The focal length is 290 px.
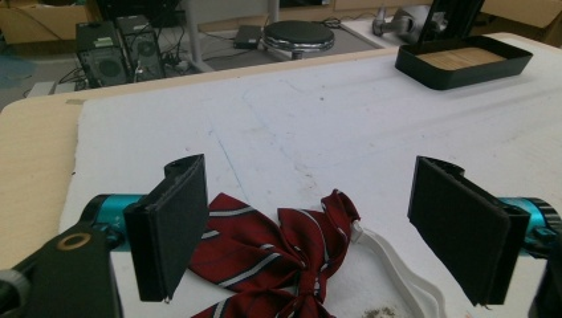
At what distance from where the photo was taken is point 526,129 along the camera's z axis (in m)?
0.340

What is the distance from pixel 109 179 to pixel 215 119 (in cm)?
12.2

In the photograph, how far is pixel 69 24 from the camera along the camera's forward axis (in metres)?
1.839

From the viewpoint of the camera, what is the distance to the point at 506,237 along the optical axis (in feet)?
0.214

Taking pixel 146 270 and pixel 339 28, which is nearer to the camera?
pixel 146 270

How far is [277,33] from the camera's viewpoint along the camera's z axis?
1.210m

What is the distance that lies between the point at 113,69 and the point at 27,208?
122.4 centimetres

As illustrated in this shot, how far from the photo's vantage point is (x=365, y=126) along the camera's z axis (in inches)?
12.77

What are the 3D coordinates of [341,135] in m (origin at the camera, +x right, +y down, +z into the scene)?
(0.066, -0.024, 0.308)

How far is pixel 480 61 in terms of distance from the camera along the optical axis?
1.547 feet

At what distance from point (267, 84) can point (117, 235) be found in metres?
0.345

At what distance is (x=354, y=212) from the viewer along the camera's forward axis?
0.211m

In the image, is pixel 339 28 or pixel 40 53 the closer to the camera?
pixel 40 53

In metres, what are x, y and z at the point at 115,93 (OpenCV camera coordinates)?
(-0.219, -0.087, 0.381)

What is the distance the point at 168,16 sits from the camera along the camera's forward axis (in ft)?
7.920

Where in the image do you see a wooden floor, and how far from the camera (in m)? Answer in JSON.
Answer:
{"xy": [460, 58], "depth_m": 0.476}

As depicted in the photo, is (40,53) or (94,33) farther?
(40,53)

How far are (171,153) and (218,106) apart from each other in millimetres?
94
